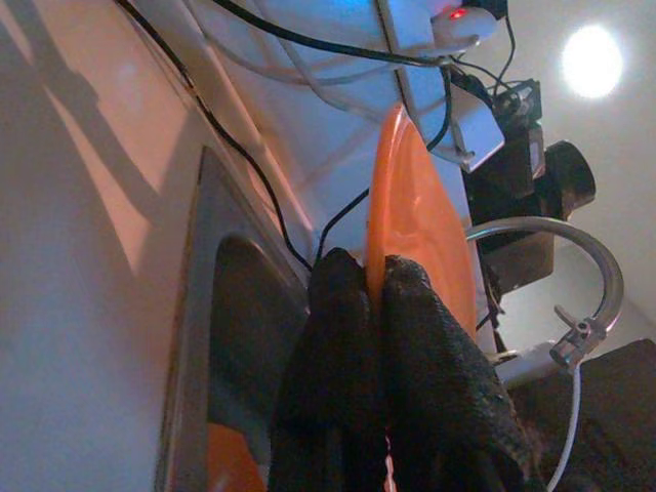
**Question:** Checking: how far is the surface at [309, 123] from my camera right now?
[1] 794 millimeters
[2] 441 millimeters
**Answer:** [2]

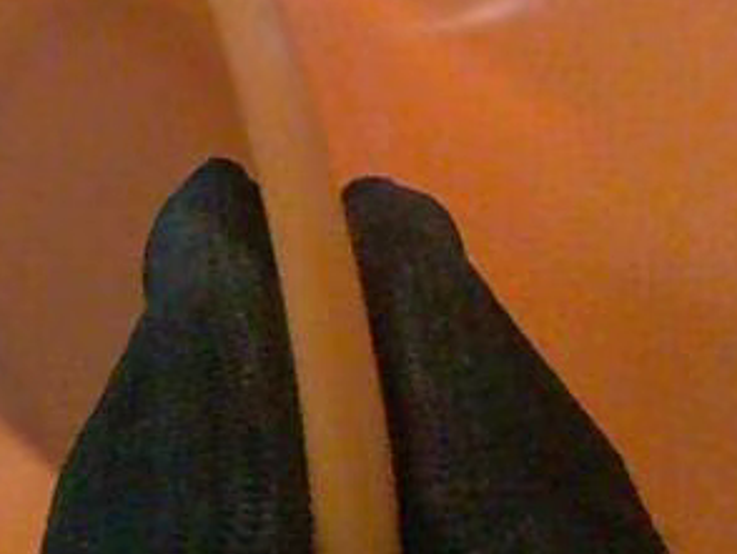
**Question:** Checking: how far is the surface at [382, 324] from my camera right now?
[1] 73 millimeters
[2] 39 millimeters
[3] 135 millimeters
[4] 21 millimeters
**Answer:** [1]

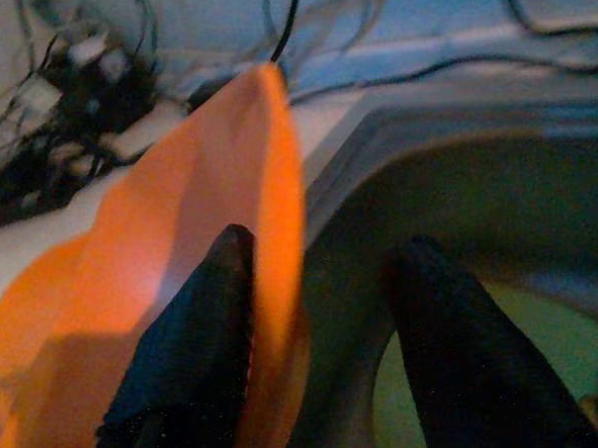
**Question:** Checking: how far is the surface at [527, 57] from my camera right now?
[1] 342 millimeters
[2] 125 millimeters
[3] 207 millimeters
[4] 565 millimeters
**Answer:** [1]

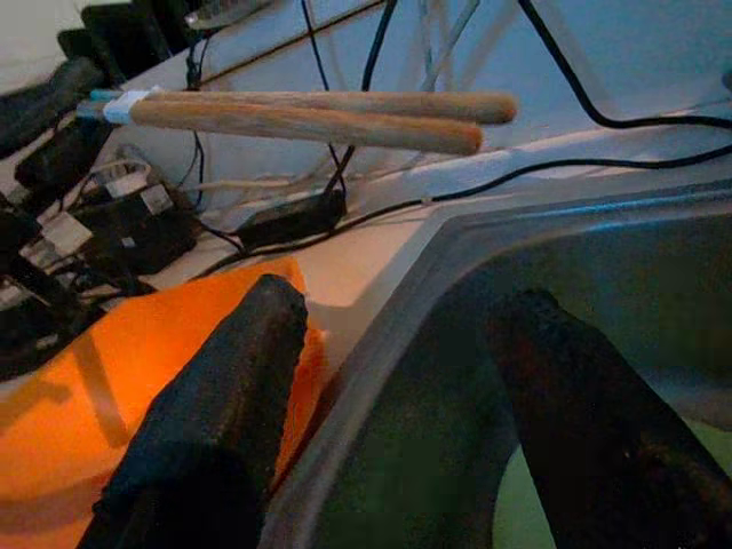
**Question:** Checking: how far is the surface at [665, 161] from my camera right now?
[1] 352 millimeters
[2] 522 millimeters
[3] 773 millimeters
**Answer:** [1]

